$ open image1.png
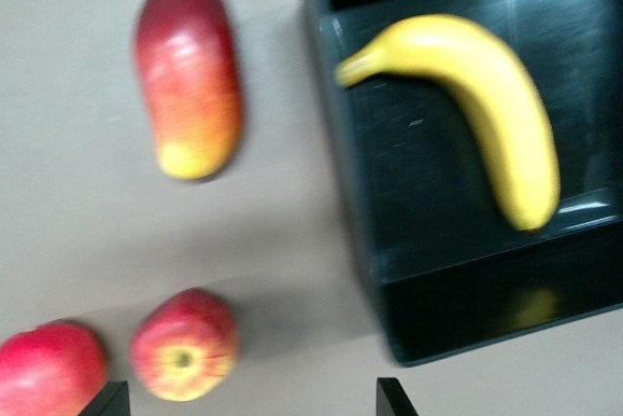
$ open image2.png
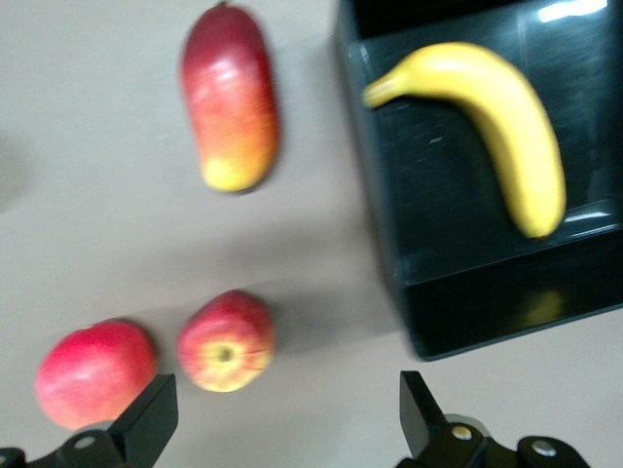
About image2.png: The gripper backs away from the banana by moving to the left.
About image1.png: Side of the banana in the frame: right.
